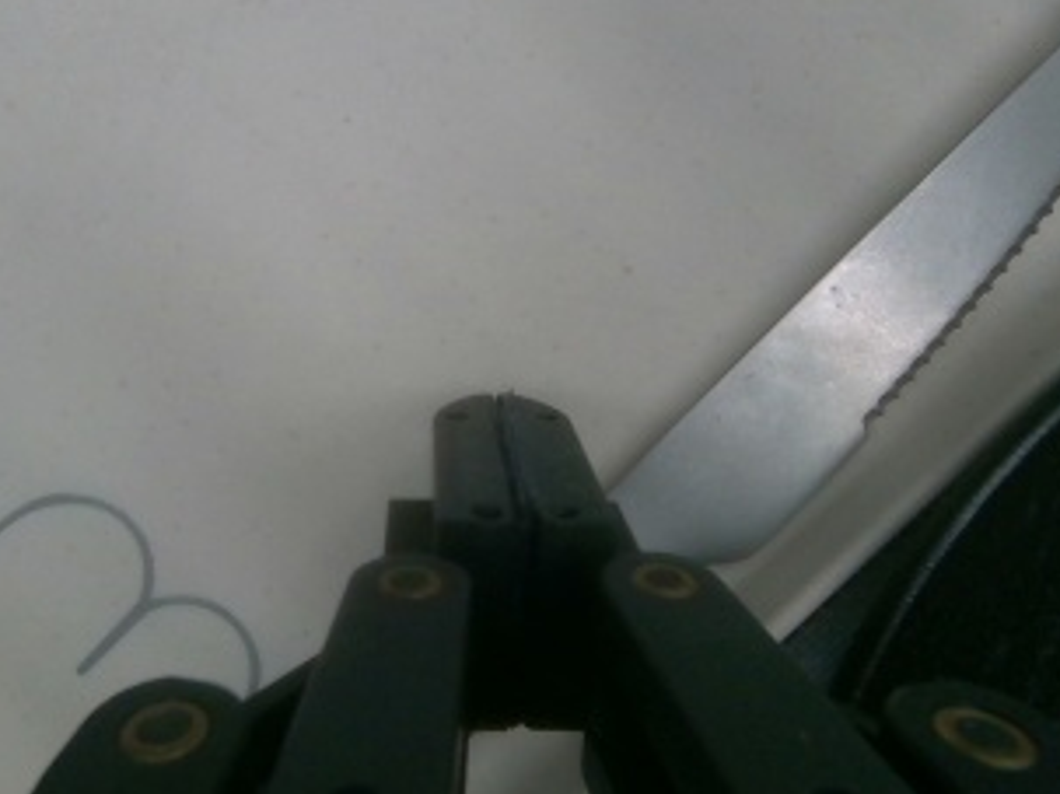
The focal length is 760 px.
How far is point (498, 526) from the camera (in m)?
0.075
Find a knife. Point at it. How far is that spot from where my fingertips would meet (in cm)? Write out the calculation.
Where the fingertips would meet: at (485, 460), depth ≈ 11.2 cm
Knife: at (774, 428), depth ≈ 10.4 cm
Forward = object depth - fingertip depth = 10.4 - 11.2 = -0.8 cm
Right of the fingertips ≈ 3.9 cm
Down from the fingertips ≈ -0.5 cm
Total distance = √(forward² + right² + down²) = √((-0.8)² + 3.9² + (-0.5)²) = 4.0 cm
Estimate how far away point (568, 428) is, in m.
0.104
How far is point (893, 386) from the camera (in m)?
0.102
